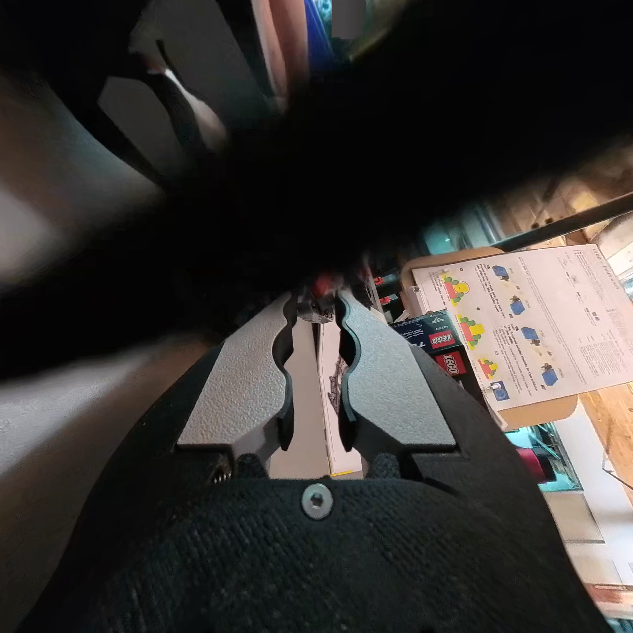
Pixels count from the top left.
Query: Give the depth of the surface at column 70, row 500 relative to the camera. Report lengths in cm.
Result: Maybe 8.3 centimetres.
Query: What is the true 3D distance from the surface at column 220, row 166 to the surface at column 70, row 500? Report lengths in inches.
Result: Just about 5.1 inches.
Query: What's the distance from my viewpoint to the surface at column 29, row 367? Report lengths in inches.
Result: 3.3 inches, roughly.
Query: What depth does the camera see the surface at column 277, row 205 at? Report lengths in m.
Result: Estimated at 0.114 metres.
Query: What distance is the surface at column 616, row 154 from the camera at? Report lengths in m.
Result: 3.656 metres from the camera.
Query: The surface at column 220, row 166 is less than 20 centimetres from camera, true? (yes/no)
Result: Yes.
